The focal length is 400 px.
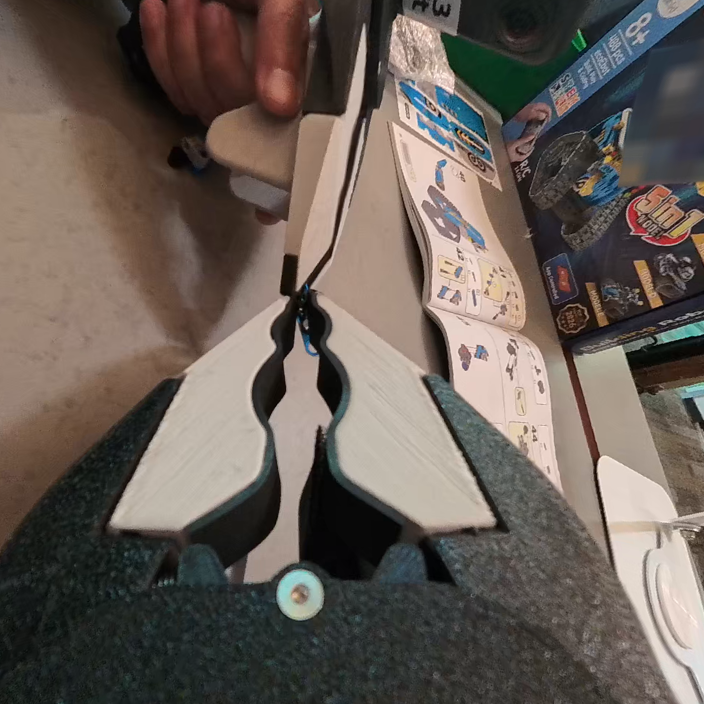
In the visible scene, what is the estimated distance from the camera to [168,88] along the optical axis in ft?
0.595

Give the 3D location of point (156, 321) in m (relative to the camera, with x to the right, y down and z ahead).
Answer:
(-0.088, -0.014, 0.166)

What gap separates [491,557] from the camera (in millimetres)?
63

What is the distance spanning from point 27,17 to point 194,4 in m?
0.085

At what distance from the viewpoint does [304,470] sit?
19.4 centimetres

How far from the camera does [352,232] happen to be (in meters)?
0.279

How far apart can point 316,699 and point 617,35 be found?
613mm

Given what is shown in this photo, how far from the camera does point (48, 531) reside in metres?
0.058

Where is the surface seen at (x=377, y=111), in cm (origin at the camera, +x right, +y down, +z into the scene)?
(2.0, -21.7, 35.6)

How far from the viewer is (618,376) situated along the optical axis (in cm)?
52.3

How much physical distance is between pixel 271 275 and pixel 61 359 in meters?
0.112

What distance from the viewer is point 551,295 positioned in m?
0.459

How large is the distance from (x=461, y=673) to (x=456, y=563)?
0.015 metres

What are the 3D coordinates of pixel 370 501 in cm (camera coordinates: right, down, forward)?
(0.2, 2.5, 6.9)

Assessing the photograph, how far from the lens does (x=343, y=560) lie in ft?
0.618

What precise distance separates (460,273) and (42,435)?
0.288m

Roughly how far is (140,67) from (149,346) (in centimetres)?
14.5

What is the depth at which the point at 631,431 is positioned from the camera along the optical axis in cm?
49.0
